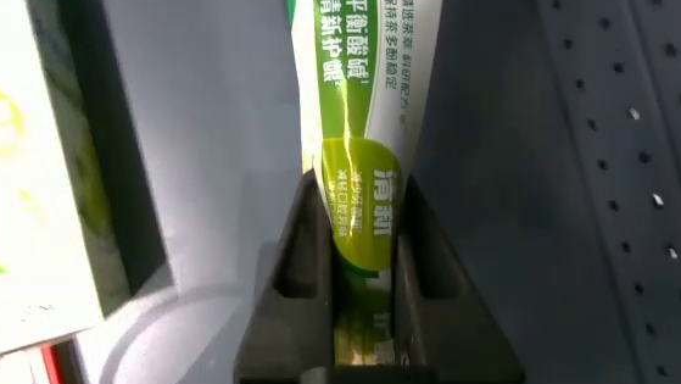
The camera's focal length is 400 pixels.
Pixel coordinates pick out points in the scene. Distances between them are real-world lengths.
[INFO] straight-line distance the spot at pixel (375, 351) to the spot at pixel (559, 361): 7.8 inches
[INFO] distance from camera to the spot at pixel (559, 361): 9.5 inches
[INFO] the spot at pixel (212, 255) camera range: 7.2 inches
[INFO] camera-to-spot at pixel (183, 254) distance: 7.1 inches
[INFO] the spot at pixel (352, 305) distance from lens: 3.7 inches
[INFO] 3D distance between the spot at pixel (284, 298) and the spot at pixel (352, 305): 0.8 inches
